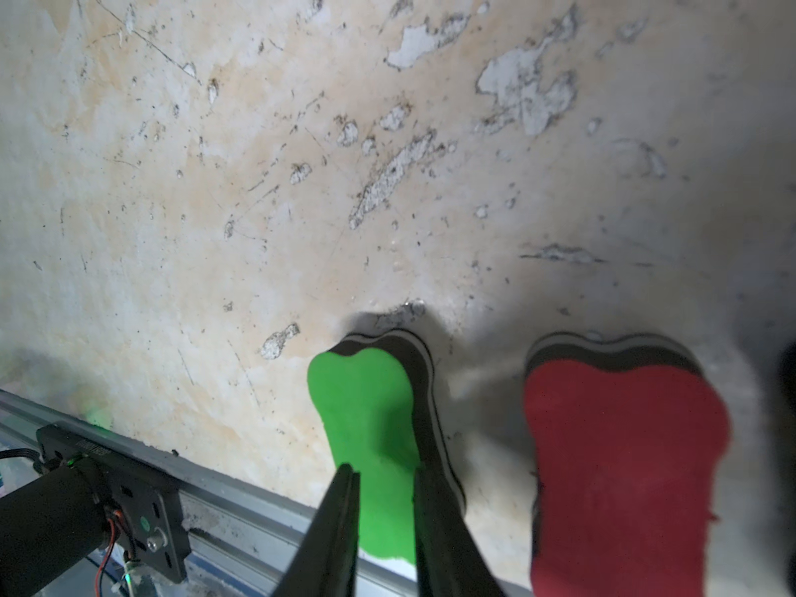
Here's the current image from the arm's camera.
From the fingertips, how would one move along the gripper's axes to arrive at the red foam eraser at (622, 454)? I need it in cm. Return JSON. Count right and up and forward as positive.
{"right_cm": 5.3, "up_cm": 2.5, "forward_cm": -1.2}

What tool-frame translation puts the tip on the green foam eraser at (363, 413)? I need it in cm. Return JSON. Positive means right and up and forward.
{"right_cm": -0.4, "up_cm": 1.2, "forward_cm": 1.2}

